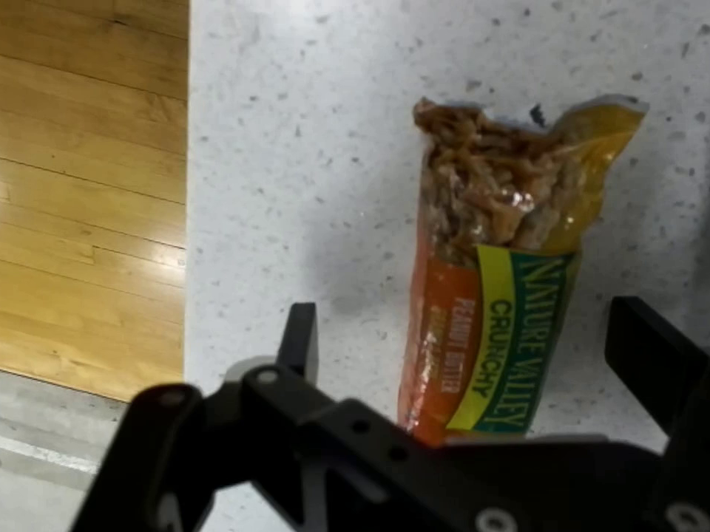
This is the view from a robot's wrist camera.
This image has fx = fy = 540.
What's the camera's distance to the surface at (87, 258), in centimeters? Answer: 136.8 cm.
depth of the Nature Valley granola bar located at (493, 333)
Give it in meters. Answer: 0.142 m.
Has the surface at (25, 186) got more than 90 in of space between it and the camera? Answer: No.
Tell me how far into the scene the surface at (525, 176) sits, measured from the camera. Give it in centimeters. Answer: 12.3 cm.
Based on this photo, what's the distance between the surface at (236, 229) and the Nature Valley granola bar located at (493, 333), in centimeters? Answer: 8.4 cm.
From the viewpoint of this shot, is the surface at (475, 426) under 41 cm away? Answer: Yes.
